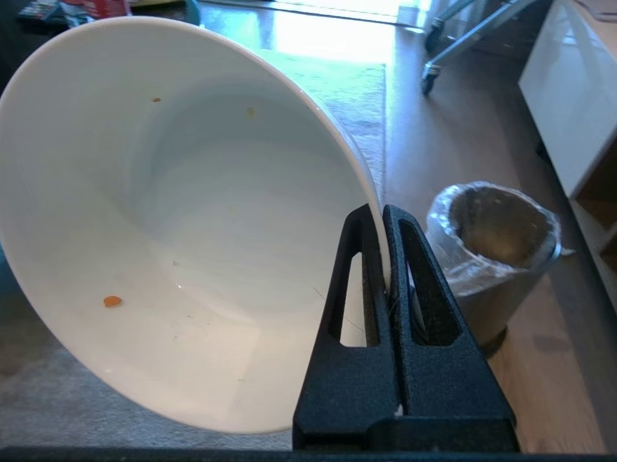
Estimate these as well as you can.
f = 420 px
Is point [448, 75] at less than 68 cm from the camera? No
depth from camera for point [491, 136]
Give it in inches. Its depth is about 54.5 in.
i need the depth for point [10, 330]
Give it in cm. 88.8 cm from the camera.
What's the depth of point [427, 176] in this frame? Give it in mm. Depth: 1244 mm.
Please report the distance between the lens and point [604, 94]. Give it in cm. Maybe 88.1 cm.
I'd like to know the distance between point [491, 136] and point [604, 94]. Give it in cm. 50.5 cm or so.
